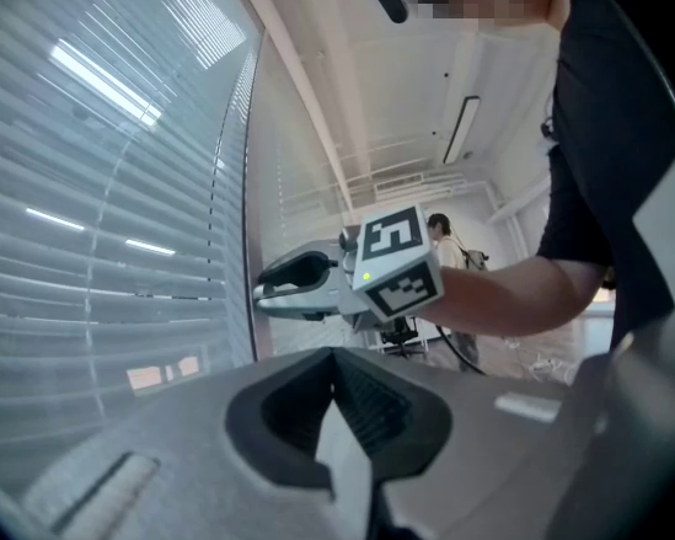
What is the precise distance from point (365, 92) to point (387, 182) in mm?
1772

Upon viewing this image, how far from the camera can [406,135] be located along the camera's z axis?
249.9 cm

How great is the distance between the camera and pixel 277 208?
1.389ft

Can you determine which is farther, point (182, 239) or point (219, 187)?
point (219, 187)

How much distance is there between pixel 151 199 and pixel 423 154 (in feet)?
12.728

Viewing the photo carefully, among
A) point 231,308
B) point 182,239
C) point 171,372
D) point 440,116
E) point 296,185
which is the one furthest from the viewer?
point 440,116

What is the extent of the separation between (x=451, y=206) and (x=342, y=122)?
2.656m

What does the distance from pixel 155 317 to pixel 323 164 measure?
1.349m

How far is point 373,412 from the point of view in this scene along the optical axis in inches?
2.89

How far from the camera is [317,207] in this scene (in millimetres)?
807

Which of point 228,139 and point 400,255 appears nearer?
point 400,255

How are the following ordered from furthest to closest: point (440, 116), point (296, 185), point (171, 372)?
point (440, 116) > point (296, 185) > point (171, 372)

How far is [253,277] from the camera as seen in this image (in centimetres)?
22.2

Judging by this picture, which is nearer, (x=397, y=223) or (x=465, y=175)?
(x=397, y=223)

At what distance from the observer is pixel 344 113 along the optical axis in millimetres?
2031

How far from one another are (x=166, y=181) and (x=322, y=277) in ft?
0.667

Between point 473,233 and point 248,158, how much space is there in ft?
13.718

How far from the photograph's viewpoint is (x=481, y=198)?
10.807 feet

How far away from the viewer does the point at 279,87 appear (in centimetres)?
55.2

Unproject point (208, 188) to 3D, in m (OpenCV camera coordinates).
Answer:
(-0.175, -0.109, 0.204)

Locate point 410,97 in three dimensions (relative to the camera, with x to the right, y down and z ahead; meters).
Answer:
(1.042, -2.295, 1.858)

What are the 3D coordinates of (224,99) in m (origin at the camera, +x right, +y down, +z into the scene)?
(-0.215, -0.333, 0.237)

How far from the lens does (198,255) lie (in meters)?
0.179
